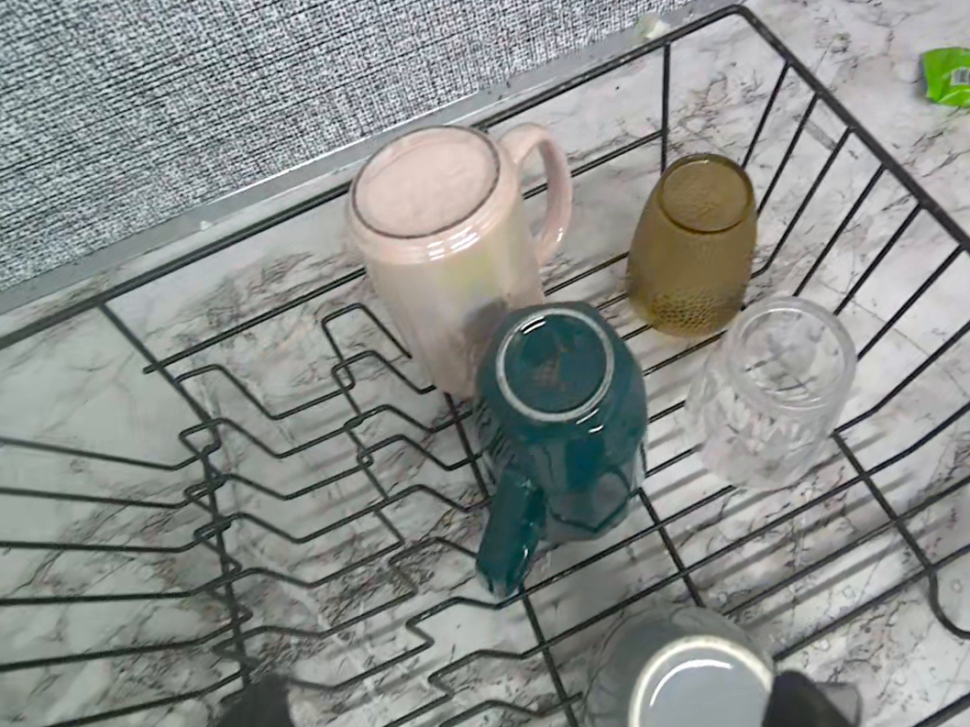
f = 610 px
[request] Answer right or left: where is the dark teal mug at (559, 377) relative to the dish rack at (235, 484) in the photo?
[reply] right
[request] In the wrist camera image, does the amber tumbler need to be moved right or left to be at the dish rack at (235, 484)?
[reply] left
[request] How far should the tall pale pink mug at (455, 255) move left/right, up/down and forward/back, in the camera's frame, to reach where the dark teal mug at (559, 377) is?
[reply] right by 4.3 centimeters, then down by 4.9 centimeters, then back by 3.5 centimeters
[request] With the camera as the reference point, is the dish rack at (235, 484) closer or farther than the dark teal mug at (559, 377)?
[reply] farther
